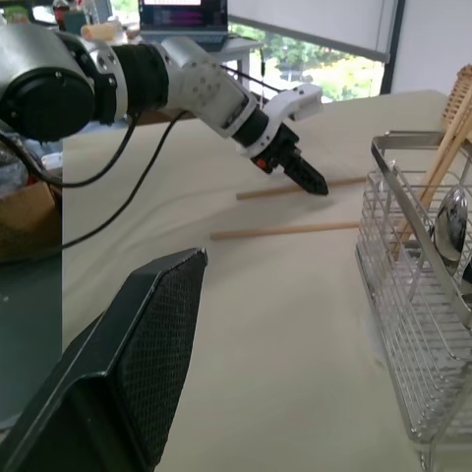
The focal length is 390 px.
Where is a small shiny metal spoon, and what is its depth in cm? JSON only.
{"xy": [451, 218], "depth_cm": 19.9}
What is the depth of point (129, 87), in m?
0.333
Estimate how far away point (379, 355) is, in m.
0.312
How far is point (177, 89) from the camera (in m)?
0.368
